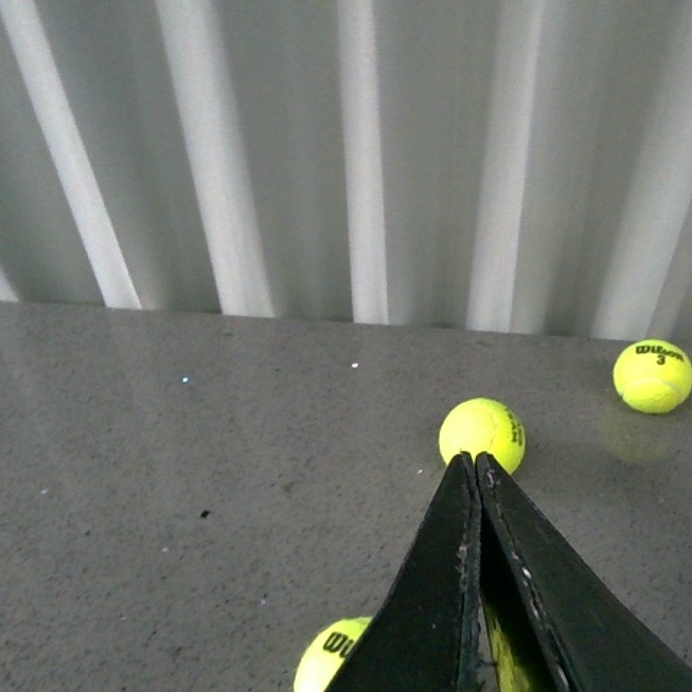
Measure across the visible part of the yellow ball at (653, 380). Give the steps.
Real size ≈ 6.7 cm
Endpoints: (653, 339), (653, 413)
Size in pixels = 413 − 339 = 74 px
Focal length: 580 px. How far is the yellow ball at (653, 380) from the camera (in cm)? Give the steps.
Depth = focal length × real size / size in pixels = 580 × 6.7 / 74 = 52.5 cm
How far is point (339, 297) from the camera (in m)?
0.665
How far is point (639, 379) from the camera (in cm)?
51.4
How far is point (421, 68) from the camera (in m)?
0.510
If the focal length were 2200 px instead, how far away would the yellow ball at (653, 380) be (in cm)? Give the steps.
Depth = focal length × real size / size in pixels = 2200 × 6.7 / 74 = 199.2 cm
